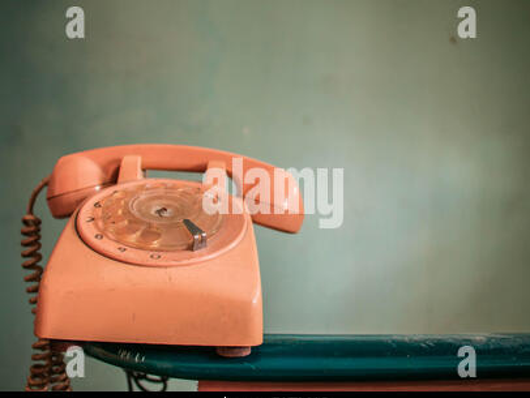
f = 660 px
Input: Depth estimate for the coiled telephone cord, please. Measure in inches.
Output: 24.4
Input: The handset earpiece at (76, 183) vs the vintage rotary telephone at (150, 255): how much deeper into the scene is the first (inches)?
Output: 5.1
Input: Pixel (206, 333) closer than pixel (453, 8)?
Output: Yep
